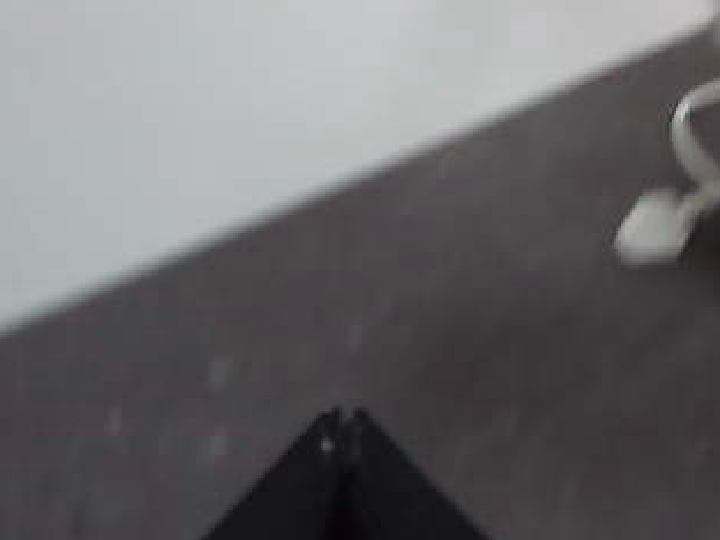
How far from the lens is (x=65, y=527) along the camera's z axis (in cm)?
52.6

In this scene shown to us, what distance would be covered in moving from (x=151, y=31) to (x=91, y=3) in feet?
0.14

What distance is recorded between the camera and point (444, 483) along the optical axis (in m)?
0.47

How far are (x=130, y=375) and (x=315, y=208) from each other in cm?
20.7

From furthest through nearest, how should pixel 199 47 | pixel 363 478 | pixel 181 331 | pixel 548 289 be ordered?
pixel 199 47
pixel 181 331
pixel 548 289
pixel 363 478

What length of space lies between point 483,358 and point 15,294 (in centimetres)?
37.2

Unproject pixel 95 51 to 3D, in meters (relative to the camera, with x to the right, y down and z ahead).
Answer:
(-0.180, -0.149, 0.706)

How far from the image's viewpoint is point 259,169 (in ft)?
2.55

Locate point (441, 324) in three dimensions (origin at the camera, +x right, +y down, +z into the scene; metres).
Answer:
(0.046, 0.030, 0.585)

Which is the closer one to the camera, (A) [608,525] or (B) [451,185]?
(A) [608,525]

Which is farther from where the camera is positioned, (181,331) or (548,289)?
(181,331)

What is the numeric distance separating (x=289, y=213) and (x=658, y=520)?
43.6 cm

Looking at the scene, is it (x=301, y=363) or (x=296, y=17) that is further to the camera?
(x=296, y=17)

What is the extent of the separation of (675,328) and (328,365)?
0.18 meters

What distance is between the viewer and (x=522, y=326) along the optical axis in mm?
557

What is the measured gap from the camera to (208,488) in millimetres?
517

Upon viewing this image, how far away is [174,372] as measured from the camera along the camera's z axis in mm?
629

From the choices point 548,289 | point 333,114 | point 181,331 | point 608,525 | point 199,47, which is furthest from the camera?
point 333,114

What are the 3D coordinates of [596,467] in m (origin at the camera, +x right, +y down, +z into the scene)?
(0.099, 0.083, 0.445)

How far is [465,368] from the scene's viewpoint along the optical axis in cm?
54.0

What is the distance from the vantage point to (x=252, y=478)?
0.51m

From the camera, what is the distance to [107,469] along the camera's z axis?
1.838 feet

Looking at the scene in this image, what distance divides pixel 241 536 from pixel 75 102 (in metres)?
0.66
